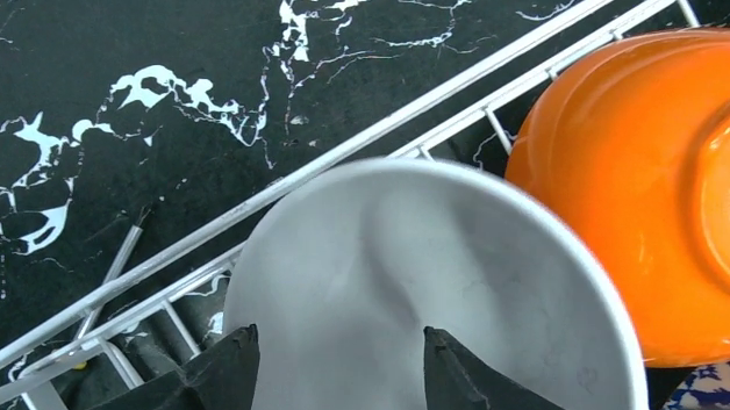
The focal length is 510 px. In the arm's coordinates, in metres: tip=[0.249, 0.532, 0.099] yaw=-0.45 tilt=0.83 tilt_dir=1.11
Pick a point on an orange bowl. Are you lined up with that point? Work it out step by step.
Orange bowl: at (682, 152)
Going straight down, the gripper lands at: (338, 330)
Error right in the picture: about 0.087 m
Error up in the picture: about 0.051 m
Picture right, in the arm's axes = (cos(yaw), sin(yaw)) = (cos(-0.45), sin(-0.45)) = (0.900, -0.435)
Picture up, in the arm's axes = (-sin(yaw), cos(yaw)) = (0.435, 0.900)
Move = error right * picture right + error up * picture up = 0.087 * (0.900, -0.435) + 0.051 * (0.435, 0.900) = (0.100, 0.008) m
Goal = tip + move = (0.249, 0.532) + (0.100, 0.008) = (0.349, 0.540) m
Length of the move = sqrt(0.100^2 + 0.008^2) = 0.100 m
Lined up (within 0.02 m)? 0.100 >= 0.02, so no
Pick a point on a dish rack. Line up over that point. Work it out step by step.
Dish rack: at (607, 18)
Going straight down, the gripper lands at: (338, 330)
Error right in the picture: about 0.116 m
Error up in the picture: about 0.128 m
Picture right, in the arm's axes = (cos(yaw), sin(yaw)) = (cos(-0.45), sin(-0.45)) = (0.900, -0.435)
Picture up, in the arm's axes = (-sin(yaw), cos(yaw)) = (0.435, 0.900)
Move = error right * picture right + error up * picture up = 0.116 * (0.900, -0.435) + 0.128 * (0.435, 0.900) = (0.160, 0.065) m
Goal = tip + move = (0.249, 0.532) + (0.160, 0.065) = (0.409, 0.597) m
Length of the move = sqrt(0.160^2 + 0.065^2) = 0.173 m
Lined up before moving (within 0.02 m)? 0.173 >= 0.02, so no
